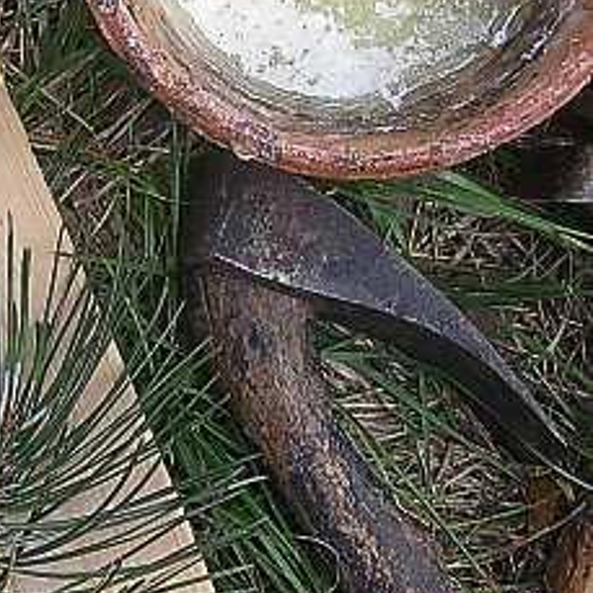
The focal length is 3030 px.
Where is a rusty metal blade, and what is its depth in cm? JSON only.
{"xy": [356, 286], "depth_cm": 76.6}
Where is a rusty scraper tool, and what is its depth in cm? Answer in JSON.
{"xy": [288, 397], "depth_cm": 77.1}
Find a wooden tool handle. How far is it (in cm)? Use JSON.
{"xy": [317, 457], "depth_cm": 77.3}
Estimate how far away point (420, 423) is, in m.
0.81
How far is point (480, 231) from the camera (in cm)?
81.1
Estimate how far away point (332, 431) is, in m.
0.78
